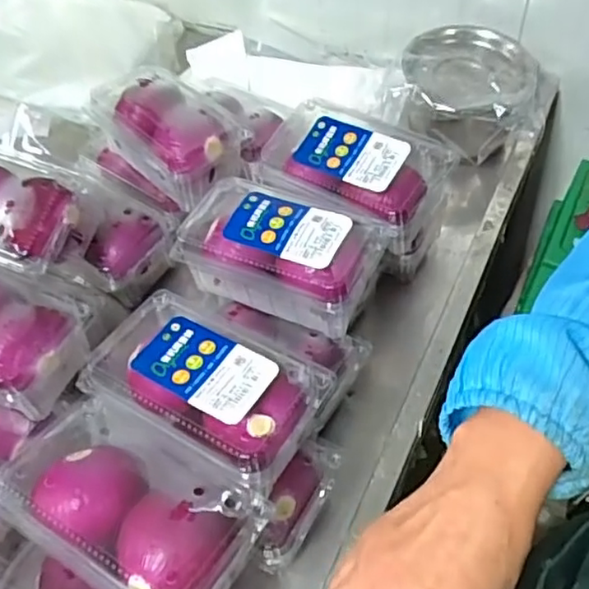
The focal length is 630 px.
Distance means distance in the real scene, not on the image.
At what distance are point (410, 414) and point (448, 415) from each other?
19.7cm

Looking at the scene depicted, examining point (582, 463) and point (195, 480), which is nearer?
point (582, 463)

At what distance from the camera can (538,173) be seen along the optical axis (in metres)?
0.919

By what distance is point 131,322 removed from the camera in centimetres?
51.8

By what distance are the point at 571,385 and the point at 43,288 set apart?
488mm

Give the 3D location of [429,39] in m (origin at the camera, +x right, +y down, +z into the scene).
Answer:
(0.165, -0.312, 0.768)

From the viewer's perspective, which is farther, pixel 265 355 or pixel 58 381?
pixel 58 381

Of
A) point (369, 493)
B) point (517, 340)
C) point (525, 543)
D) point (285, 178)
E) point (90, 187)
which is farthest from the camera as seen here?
point (90, 187)

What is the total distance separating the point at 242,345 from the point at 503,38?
0.541m

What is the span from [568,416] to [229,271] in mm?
301

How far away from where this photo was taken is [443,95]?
711 millimetres

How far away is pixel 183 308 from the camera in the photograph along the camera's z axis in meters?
0.537

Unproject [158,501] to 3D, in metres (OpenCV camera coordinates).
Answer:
(-0.093, 0.141, 0.429)

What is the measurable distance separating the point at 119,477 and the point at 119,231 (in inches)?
11.75

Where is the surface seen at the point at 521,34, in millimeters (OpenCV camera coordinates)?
(269, -309, 746)

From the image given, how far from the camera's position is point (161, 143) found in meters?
0.656

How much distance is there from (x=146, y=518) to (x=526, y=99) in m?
0.585

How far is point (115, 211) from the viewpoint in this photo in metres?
0.669

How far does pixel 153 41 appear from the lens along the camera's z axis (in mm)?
946

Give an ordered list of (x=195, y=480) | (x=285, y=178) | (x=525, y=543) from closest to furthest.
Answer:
(x=525, y=543) < (x=195, y=480) < (x=285, y=178)

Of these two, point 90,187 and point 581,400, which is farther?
point 90,187

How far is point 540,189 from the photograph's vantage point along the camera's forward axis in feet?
3.067

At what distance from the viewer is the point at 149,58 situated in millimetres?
952
